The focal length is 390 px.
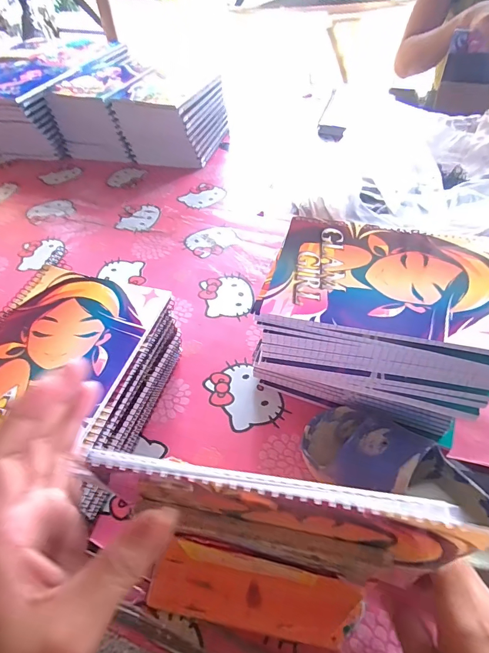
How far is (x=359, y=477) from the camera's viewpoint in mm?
311

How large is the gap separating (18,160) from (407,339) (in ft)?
3.00

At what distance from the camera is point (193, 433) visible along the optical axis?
0.40 metres

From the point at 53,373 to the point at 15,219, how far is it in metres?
0.64

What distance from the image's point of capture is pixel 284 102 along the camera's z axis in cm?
103.9

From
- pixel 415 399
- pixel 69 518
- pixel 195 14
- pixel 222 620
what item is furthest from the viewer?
pixel 195 14

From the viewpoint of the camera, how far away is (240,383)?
436 mm

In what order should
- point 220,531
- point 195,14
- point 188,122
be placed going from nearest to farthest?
point 220,531, point 188,122, point 195,14

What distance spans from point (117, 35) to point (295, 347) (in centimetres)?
160.6

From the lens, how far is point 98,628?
15.5cm

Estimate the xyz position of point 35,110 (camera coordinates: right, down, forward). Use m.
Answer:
(-0.418, -0.431, 0.775)

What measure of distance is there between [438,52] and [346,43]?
668mm

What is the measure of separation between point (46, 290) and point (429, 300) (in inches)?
14.45

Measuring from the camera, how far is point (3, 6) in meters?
1.57

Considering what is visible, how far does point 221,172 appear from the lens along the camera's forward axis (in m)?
0.77

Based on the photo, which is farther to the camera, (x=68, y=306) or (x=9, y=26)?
(x=9, y=26)

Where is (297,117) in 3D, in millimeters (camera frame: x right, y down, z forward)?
(127, -502, 934)

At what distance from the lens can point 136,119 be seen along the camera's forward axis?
755 mm

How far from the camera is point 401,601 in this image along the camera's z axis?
25.1cm

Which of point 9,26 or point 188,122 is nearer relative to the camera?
point 188,122

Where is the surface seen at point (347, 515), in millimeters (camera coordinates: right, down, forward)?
(45, 83, 170)

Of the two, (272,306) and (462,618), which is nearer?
(462,618)

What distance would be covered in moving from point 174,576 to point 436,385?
26.5 cm
